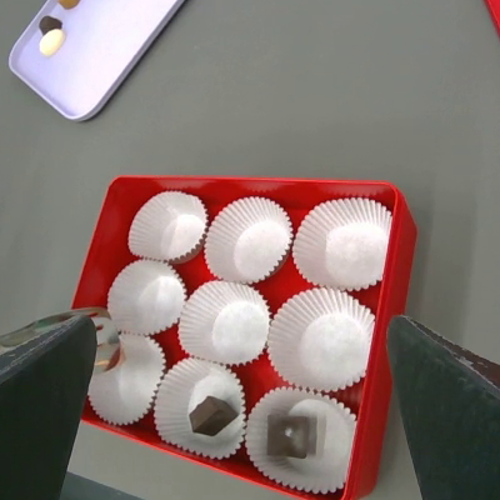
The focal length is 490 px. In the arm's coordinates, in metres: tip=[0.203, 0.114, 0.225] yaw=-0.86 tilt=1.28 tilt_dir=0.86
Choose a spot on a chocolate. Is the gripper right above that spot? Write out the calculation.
Chocolate: at (211, 414)
Going straight down, the gripper lands at: (362, 385)
Offset right in the picture ≈ -0.118 m
Offset up in the picture ≈ -0.011 m
Picture right, in the arm's axes = (cos(yaw), sin(yaw)) = (cos(-0.86), sin(-0.86)) = (0.652, -0.758)
Picture up, in the arm's axes = (-sin(yaw), cos(yaw)) = (0.758, 0.652)
Move = offset right × picture right + offset up × picture up = -0.118 × (0.652, -0.758) + (-0.011) × (0.758, 0.652) = (-0.085, 0.082) m
New position = tip + move = (0.203, 0.114) + (-0.085, 0.082) = (0.118, 0.196) m
Length of the move = √((-0.085)² + 0.082²) = 0.118 m
Lined up (within 0.02 m)? 0.118 ≥ 0.02, so no
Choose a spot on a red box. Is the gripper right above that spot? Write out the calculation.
Red box: at (298, 198)
Going straight down, the gripper lands at: (362, 385)
Offset right in the picture ≈ -0.044 m
Offset up in the picture ≈ 0.143 m
Picture right, in the arm's axes = (cos(yaw), sin(yaw)) = (cos(-0.86), sin(-0.86)) = (0.652, -0.758)
Picture up, in the arm's axes = (-sin(yaw), cos(yaw)) = (0.758, 0.652)
Move = offset right × picture right + offset up × picture up = -0.044 × (0.652, -0.758) + 0.143 × (0.758, 0.652) = (0.080, 0.127) m
New position = tip + move = (0.203, 0.114) + (0.080, 0.127) = (0.283, 0.241) m
Length of the move = √(0.080² + 0.127²) = 0.150 m
Lined up (within 0.02 m)? 0.150 ≥ 0.02, so no
